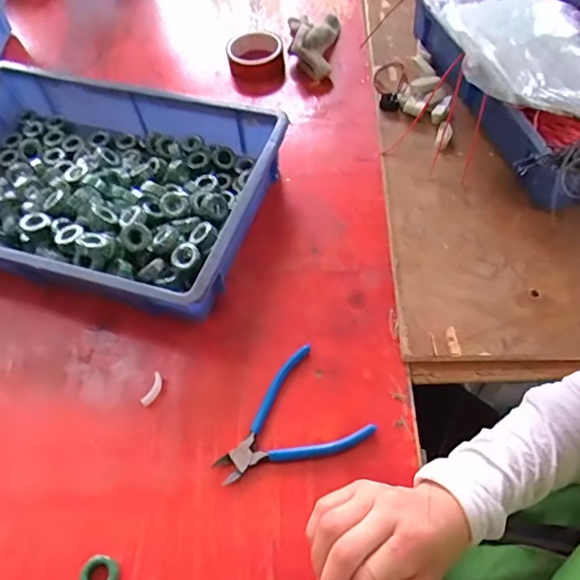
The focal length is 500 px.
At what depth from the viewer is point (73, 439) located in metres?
0.505

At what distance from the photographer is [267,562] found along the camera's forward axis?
43.4 cm

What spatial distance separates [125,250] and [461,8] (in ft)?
1.689

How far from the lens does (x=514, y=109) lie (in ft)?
1.895

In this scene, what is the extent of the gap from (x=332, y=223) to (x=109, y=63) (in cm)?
50.5

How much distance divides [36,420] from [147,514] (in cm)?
15.3

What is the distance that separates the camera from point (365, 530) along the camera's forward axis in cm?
32.8

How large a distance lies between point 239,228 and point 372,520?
338 mm

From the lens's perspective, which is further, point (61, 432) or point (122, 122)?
point (122, 122)

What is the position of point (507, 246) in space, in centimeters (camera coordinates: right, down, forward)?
(25.5, -5.1, 57.6)

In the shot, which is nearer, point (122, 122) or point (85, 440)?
point (85, 440)

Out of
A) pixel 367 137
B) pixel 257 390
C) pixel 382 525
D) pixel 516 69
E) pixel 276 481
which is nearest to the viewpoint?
pixel 382 525

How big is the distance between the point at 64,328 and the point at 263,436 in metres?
0.264

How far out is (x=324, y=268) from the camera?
23.25 inches

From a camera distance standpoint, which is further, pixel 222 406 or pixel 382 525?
pixel 222 406

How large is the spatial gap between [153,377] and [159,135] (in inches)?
13.96

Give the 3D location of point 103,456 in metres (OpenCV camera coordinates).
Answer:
(-0.179, 0.160, 0.495)

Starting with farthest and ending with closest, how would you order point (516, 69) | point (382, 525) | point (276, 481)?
1. point (516, 69)
2. point (276, 481)
3. point (382, 525)

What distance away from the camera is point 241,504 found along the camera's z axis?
459 millimetres

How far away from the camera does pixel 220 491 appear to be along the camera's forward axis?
0.466 m

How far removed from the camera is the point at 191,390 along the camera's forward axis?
0.529 m

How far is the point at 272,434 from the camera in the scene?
0.492 metres

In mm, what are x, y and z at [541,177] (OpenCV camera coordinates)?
(299, -134, 583)
